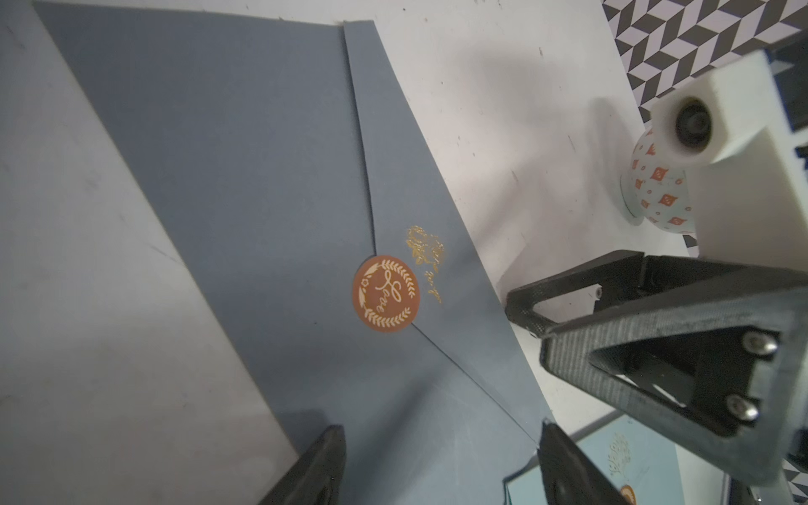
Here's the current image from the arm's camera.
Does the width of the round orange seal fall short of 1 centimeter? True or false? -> False.
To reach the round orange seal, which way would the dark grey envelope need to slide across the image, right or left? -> Right.
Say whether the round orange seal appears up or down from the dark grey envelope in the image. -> Down.
